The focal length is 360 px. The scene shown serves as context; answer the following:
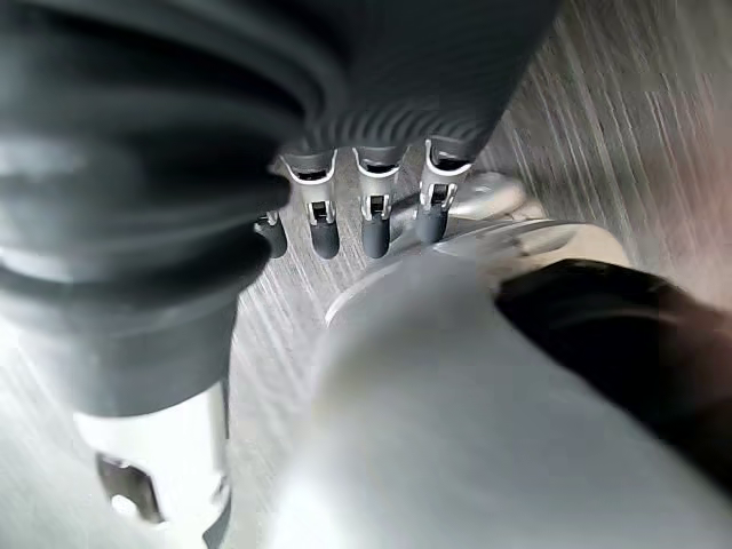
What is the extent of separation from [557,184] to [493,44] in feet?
2.048

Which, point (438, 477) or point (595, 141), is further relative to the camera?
point (595, 141)

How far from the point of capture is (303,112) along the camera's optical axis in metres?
0.066

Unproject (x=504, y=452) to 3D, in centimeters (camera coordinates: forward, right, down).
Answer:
(10.1, 4.3, 4.4)

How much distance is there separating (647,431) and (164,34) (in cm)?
13.6

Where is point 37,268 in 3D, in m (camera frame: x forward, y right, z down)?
(0.048, -0.041, -0.003)

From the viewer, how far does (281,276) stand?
74.7cm

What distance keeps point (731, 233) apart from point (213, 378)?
2.655ft

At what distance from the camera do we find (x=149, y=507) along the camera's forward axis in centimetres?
7.0

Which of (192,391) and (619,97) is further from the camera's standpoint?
(619,97)

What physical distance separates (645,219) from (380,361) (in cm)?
65.9

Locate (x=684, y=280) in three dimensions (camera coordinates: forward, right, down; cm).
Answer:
(59.9, 55.7, -2.0)

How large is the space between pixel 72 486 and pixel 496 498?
111.4 centimetres

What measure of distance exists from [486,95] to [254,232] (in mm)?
63

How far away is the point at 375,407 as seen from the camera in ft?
0.404

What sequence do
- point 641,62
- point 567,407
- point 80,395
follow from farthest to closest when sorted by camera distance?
point 641,62 → point 567,407 → point 80,395

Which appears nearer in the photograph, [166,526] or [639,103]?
[166,526]

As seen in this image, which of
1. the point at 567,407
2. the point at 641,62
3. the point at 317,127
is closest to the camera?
the point at 317,127

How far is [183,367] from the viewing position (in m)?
0.061

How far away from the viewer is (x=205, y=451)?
7.3 cm

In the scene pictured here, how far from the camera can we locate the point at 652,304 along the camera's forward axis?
0.461 ft

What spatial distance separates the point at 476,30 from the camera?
0.216 feet

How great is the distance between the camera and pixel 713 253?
57.8 centimetres
